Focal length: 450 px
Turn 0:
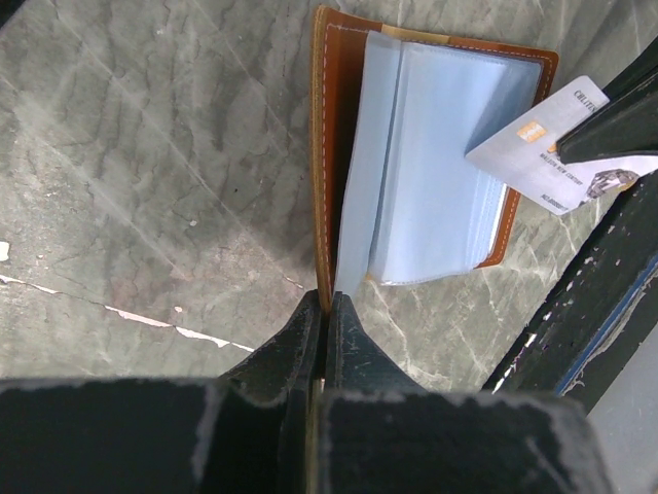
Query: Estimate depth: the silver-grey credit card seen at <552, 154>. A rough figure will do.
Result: The camera sees the silver-grey credit card seen at <552, 154> at a depth of 19cm.
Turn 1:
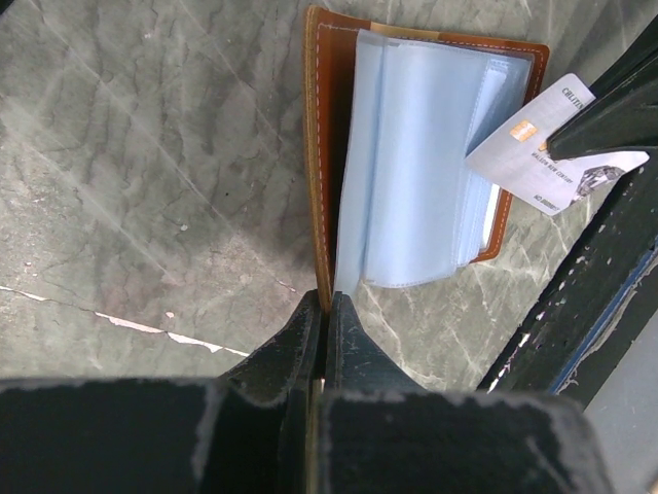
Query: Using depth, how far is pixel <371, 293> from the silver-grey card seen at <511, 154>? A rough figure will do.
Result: The direct distance between pixel <371, 293> and the silver-grey card seen at <511, 154> works out to 9cm.
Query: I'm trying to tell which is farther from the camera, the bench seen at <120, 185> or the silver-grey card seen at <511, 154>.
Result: Of the bench seen at <120, 185> and the silver-grey card seen at <511, 154>, the camera is farther from the silver-grey card.
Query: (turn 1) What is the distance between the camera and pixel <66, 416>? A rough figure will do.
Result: Relative to the camera, pixel <66, 416> sits at a depth of 3cm.
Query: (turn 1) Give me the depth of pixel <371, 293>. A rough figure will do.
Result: Pixel <371, 293> lies at roughly 21cm from the camera.
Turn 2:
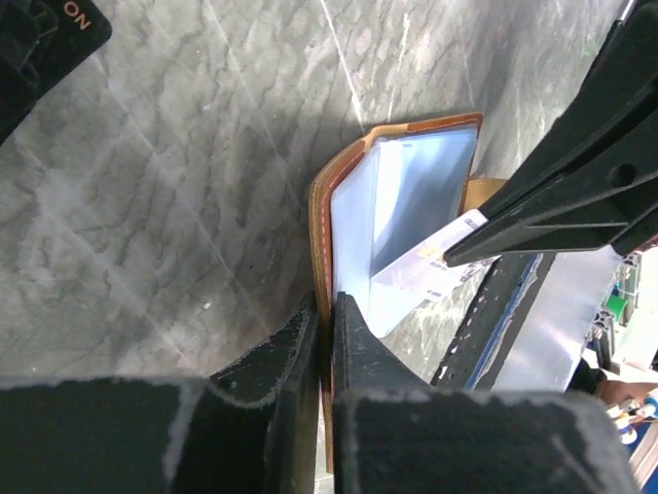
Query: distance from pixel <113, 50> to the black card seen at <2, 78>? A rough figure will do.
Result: A string stretched from pixel <113, 50> to the black card seen at <2, 78> would measure 3cm.
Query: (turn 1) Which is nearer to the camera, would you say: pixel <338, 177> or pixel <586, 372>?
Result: Between pixel <338, 177> and pixel <586, 372>, the one that comes first in depth is pixel <338, 177>.
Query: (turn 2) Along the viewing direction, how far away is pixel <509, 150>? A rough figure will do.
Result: Pixel <509, 150> has a depth from the camera of 28cm.
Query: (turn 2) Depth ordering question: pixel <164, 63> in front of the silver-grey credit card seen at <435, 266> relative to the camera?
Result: yep
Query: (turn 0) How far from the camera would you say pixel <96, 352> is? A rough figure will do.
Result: Pixel <96, 352> sits 17cm from the camera.
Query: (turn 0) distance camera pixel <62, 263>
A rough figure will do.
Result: Pixel <62, 263> appears at a camera distance of 16cm.
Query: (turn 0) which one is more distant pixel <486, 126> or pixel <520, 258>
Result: For pixel <486, 126> versus pixel <520, 258>, the deeper object is pixel <520, 258>.
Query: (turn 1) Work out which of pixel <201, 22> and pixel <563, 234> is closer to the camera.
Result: Comparing pixel <201, 22> and pixel <563, 234>, the smaller distance from the camera belongs to pixel <201, 22>.
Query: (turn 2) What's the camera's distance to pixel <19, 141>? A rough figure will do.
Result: The distance between the lens and pixel <19, 141> is 10cm.
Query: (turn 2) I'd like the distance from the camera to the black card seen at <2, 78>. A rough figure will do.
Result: The camera is separated from the black card seen at <2, 78> by 8cm.
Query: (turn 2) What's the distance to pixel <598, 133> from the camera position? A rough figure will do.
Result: The estimated depth of pixel <598, 133> from the camera is 16cm.
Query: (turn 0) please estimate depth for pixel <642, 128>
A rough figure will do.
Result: Seen from the camera, pixel <642, 128> lies at a depth of 16cm.
